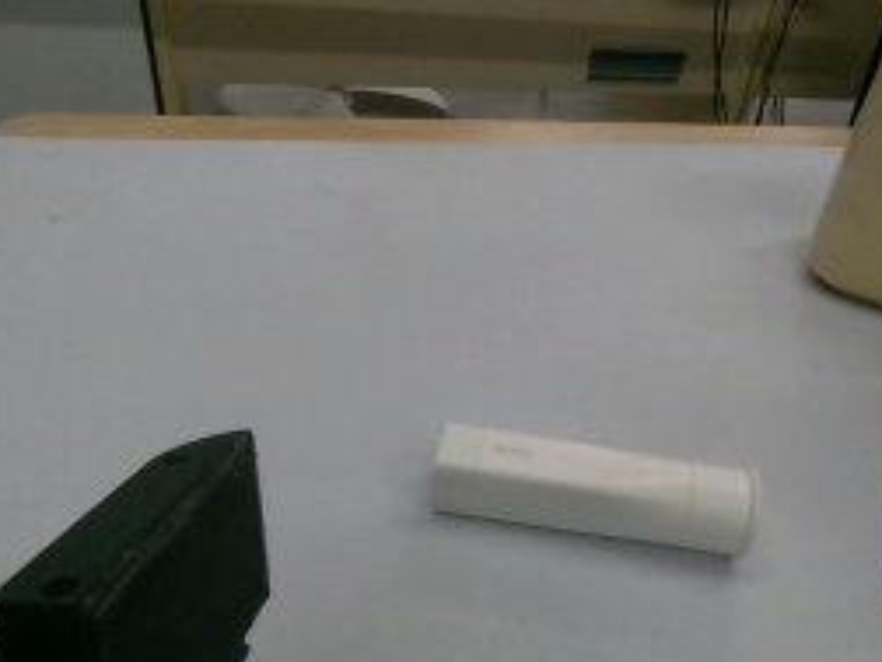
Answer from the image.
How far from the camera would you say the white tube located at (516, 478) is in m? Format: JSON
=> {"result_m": 0.210}
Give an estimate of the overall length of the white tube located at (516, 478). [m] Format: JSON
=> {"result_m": 0.086}
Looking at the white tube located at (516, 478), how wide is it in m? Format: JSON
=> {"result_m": 0.022}
